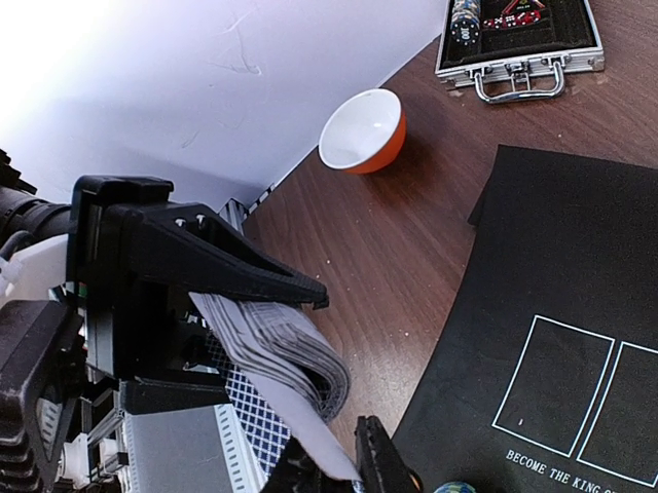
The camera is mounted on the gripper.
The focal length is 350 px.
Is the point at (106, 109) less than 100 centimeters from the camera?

Yes.

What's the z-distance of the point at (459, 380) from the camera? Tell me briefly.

Its depth is about 26.3 centimeters.

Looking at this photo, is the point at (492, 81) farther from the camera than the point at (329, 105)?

No.

